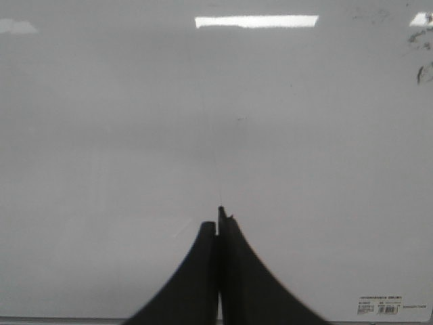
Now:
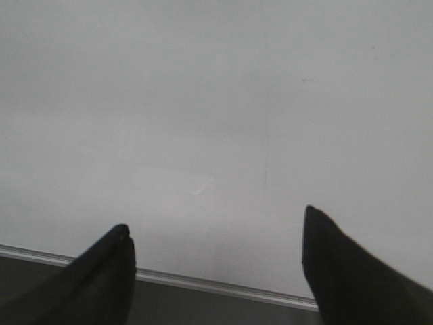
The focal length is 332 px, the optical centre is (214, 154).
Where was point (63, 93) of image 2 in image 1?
[22, 156]
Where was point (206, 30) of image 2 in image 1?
[148, 85]
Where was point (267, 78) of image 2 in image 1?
[208, 120]
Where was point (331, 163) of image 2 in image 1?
[278, 187]
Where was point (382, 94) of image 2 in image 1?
[308, 121]
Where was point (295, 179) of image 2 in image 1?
[250, 206]
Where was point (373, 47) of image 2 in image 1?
[292, 84]
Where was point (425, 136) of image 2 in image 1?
[353, 153]
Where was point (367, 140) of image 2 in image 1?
[305, 163]
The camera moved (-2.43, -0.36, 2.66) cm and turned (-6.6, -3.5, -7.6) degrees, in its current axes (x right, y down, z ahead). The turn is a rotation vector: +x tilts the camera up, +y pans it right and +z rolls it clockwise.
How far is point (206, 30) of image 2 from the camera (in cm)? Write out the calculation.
In image 1: (148, 85)
Lens distortion: small
With the camera's turn undone = (148, 85) rotated by (6.6, 3.5, 7.6) degrees = (179, 38)
Parallax in x = 179 − 206 = -27 px
Pixels from centre = 179 − 214 = -35 px
Depth = (focal length × move right − pixels from centre × move ahead) / parallax = (332 × (-2.43) − (-35) × 2.66) / (-27) = (-806.76 − (-93.1)) / (-27) = -713.66 / (-27) = 26.4 cm
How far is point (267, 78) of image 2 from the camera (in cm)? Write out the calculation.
In image 1: (208, 120)
Lens distortion: small
With the camera's turn undone = (208, 120) rotated by (6.6, 3.5, 7.6) degrees = (236, 82)
Parallax in x = 236 − 267 = -31 px
Pixels from centre = 236 − 214 = 22 px
Depth = (focal length × move right − pixels from centre × move ahead) / parallax = (332 × (-2.43) − 22 × 2.66) / (-31) = (-806.76 − 58.52) / (-31) = -865.28 / (-31) = 27.9 cm
